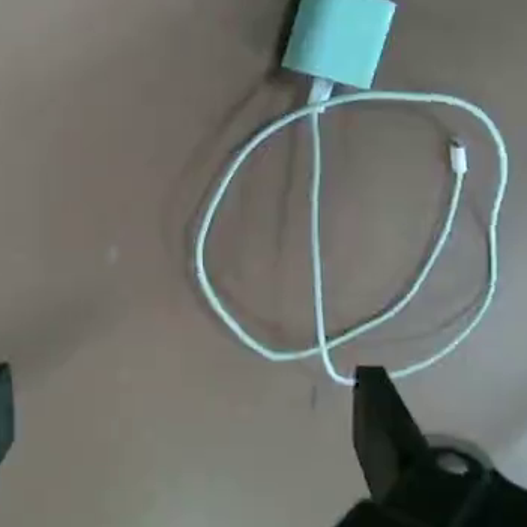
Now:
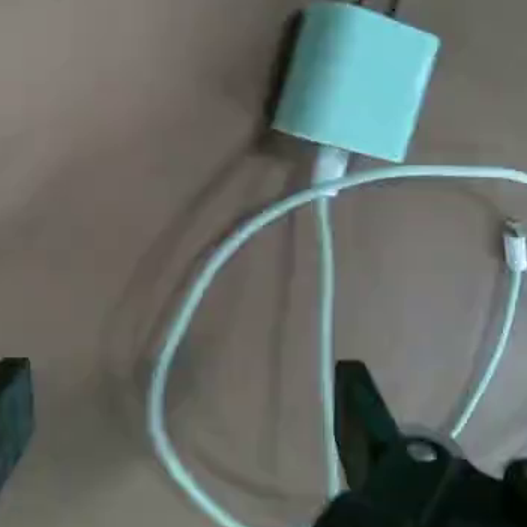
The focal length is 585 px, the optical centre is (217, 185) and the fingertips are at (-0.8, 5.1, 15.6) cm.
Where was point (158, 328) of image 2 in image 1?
[202, 202]
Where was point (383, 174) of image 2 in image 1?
[358, 97]
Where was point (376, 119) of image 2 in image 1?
[352, 59]
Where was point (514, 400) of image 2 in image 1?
[457, 272]
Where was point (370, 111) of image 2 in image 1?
[348, 54]
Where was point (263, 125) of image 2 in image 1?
[275, 63]
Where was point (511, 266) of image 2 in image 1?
[454, 169]
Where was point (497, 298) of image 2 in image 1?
[444, 193]
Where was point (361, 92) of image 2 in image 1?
[341, 41]
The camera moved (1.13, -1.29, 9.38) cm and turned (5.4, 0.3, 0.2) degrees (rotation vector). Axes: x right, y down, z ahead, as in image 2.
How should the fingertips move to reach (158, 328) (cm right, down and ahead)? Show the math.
Match in image 1: (202, 202)
Lens distortion: small
Corrected for the turn = (202, 202) rotated by (-5.4, -0.3, -0.2) degrees = (199, 258)
Parallax in y = 258 - 328 = -70 px
Pixels from centre = 258 - 185 = 73 px
Depth = (focal length * move down - pixels from centre * move ahead) / parallax = (585 * (-1.29) - 73 * 9.38) / (-70) = (-754.65 - 684.74) / (-70) = -1439.39 / (-70) = 20.6 cm
Right of the camera = (x - centre x) * depth / focal length = (158 - 217) * 20.6 / 585 = -2.1 cm
Down from the camera = (y - centre y) * depth / focal length = (328 - 185) * 20.6 / 585 = 5.0 cm
From the fingertips = (right, down, depth) - fingertips = (-2.1, 5.0, 20.6) - (-0.8, 5.1, 15.6) = (-1.3, -0.1, 5.0) cm
Is that point where the fingertips would close? no
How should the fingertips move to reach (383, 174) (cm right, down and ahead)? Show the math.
Match in image 1: (358, 97)
Lens distortion: small
Corrected for the turn = (358, 97) rotated by (-5.4, -0.3, -0.2) degrees = (353, 152)
Parallax in x = 353 - 383 = -30 px
Pixels from centre = 353 - 217 = 136 px
Depth = (focal length * move right - pixels from centre * move ahead) / parallax = (585 * 1.13 - 136 * 9.38) / (-30) = (661.05 - 1275.68) / (-30) = -614.63 / (-30) = 20.5 cm
Right of the camera = (x - centre x) * depth / focal length = (383 - 217) * 20.5 / 585 = 5.8 cm
Down from the camera = (y - centre y) * depth / focal length = (174 - 185) * 20.5 / 585 = -0.4 cm
From the fingertips = (right, down, depth) - fingertips = (5.8, -0.4, 20.5) - (-0.8, 5.1, 15.6) = (6.6, -5.5, 4.9) cm
Is that point where the fingertips would close? no
